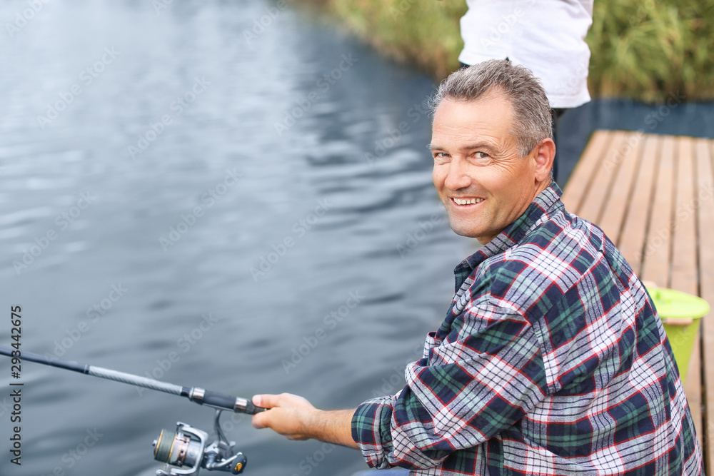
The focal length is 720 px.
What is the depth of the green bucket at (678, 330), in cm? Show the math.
Endpoints: (645, 281), (684, 382)
Actual size ≈ 34.4 cm
Apparent size = sqrt((684 - 645)^2 + (382 - 281)^2) = 108 px
Depth = focal length * actual size / apparent size = 720 * 34.4 / 108 = 229.3 cm
